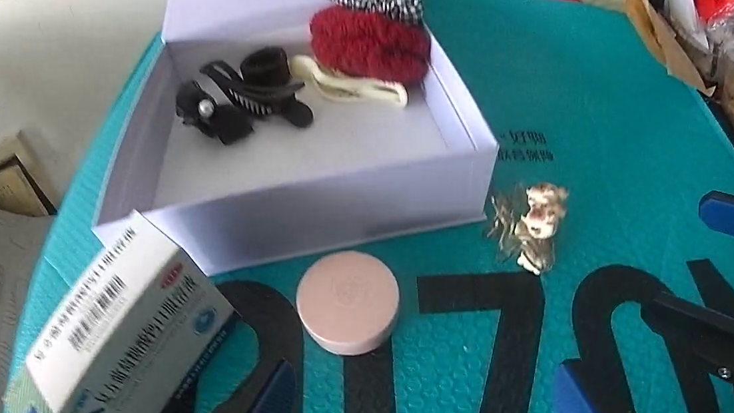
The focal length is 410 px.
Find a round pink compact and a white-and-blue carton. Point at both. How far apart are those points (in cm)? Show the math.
Round pink compact: pixel (348, 302), depth ≈ 19.6 cm
White-and-blue carton: pixel (125, 332), depth ≈ 13.0 cm
Difference in the image plane ≈ 8.3 cm
Depth difference = 19.6 - 13.0 = 6.6 cm
Total distance = √(difference in the image plane² + depth difference²) = √(8.3² + 6.6²) = 10.6 cm
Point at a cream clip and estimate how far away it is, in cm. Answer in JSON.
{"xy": [358, 88], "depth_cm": 30.1}
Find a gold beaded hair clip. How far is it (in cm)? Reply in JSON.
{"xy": [531, 225], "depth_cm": 20.6}
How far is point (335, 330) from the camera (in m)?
0.188
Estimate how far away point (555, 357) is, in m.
0.207
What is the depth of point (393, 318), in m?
0.194
